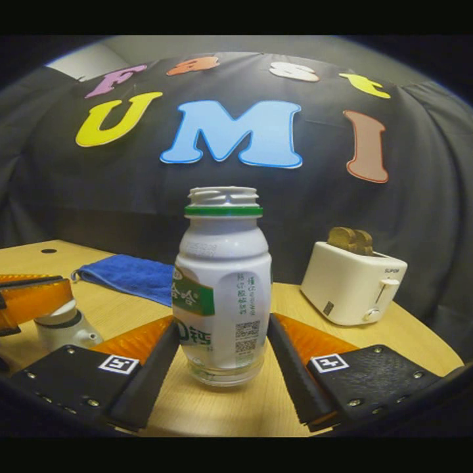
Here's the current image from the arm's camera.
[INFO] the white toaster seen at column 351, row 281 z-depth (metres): 0.255
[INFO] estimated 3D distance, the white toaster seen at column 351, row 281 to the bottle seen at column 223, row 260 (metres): 0.278
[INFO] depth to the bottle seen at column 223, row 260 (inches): 3.7
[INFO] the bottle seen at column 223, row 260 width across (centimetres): 5.5
